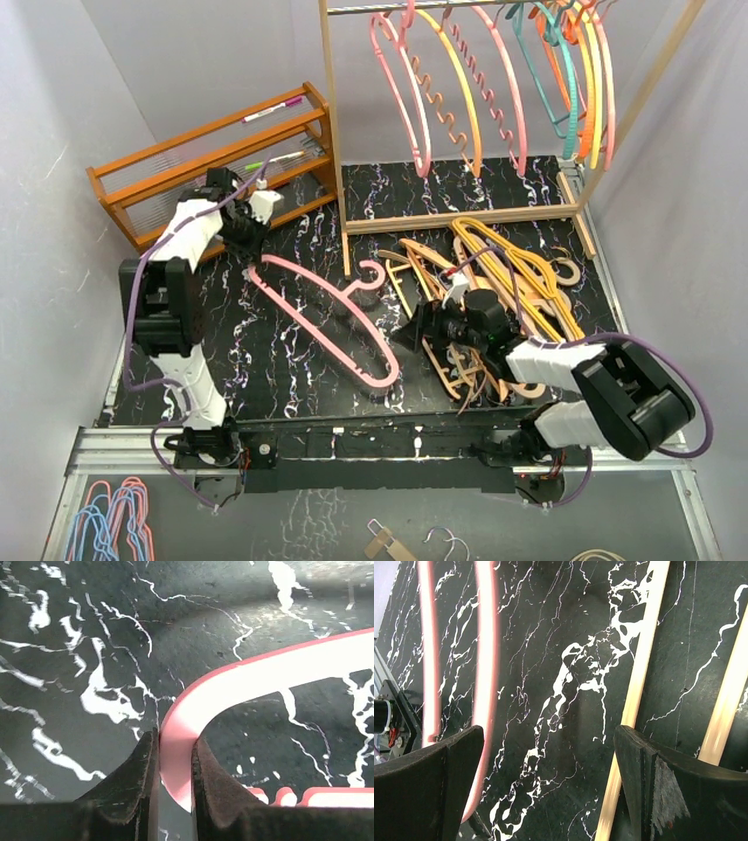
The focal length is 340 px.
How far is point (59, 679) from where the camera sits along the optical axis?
205mm

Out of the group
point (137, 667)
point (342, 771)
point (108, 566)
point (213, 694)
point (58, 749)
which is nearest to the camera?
point (213, 694)

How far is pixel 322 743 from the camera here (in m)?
0.241

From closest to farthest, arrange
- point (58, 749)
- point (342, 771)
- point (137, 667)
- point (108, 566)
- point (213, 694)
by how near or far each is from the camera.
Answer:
point (213, 694) → point (108, 566) → point (137, 667) → point (58, 749) → point (342, 771)

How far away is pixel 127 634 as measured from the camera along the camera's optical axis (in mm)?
196

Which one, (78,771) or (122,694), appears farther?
(78,771)

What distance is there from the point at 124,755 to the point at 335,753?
14.9cm

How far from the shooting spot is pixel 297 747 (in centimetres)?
24.1

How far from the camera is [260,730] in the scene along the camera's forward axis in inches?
9.14

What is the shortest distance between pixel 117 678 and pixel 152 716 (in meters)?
0.034

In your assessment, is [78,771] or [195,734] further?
[78,771]

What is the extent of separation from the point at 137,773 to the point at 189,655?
0.118m

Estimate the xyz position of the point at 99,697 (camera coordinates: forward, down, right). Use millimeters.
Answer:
(213, -2, -55)

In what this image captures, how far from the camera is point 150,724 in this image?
0.735 feet

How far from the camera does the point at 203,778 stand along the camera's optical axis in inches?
3.72

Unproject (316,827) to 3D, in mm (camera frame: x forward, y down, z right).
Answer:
(33, 12, 12)

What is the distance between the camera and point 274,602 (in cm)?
19.5

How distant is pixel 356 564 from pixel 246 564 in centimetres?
6.2

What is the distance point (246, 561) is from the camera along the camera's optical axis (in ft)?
0.603

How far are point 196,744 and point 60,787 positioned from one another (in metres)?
0.151

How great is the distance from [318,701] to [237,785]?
0.507 feet

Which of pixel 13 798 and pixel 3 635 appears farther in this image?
pixel 13 798

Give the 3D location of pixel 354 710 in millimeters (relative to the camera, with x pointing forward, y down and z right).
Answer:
(231, 6, 112)
